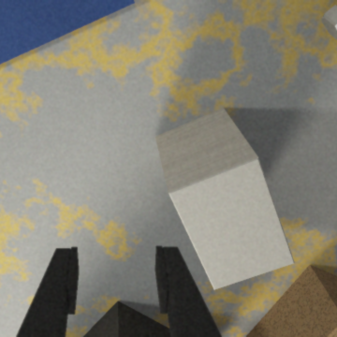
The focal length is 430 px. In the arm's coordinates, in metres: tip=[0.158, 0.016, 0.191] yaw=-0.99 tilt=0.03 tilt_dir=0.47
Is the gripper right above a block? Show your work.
Block: at (223, 199)
Where the gripper would land: (114, 125)
Gap right in the picture ≈ 0.046 m
Gap up in the picture ≈ -0.011 m
Picture right, in the arm's axes = (cos(yaw), sin(yaw)) = (cos(-0.99), sin(-0.99)) = (0.549, -0.836)
Picture up, in the arm's axes = (-sin(yaw), cos(yaw)) = (0.836, 0.549)
Move = gap right × picture right + gap up × picture up = 0.046 × (0.549, -0.836) + (-0.011) × (0.836, 0.549) = (0.016, -0.044) m
Goal = tip + move = (0.158, 0.016) + (0.016, -0.044) = (0.174, -0.028) m
Length of the move = √(0.016² + (-0.044)²) = 0.047 m
Lined up (within 0.02 m)? 0.047 ≥ 0.02, so no
